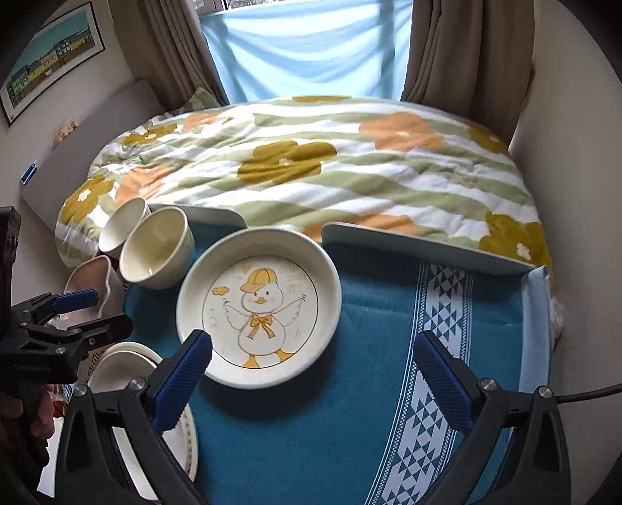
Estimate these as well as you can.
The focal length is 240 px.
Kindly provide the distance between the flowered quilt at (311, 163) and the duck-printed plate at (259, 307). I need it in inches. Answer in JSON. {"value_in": 20.0}
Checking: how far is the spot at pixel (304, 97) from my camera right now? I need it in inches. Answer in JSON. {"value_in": 33.6}
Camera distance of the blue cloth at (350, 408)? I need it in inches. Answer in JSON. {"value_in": 7.0}
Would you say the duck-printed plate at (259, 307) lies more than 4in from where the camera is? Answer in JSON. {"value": true}
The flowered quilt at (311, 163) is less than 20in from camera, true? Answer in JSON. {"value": false}
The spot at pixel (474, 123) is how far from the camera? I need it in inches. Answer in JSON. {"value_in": 26.2}
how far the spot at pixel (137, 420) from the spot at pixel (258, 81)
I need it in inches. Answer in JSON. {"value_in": 60.5}
